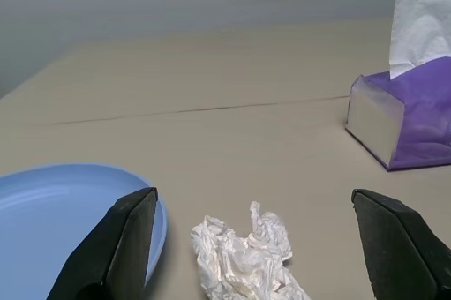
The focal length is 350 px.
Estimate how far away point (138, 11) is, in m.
1.228
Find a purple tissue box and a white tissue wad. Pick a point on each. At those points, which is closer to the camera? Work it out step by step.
Purple tissue box: pixel (434, 115), depth ≈ 27.0 cm
White tissue wad: pixel (255, 295), depth ≈ 16.2 cm
Compare the depths: 16.2 < 27.0
Closer to the camera: white tissue wad
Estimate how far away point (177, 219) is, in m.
0.258
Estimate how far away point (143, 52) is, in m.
0.799
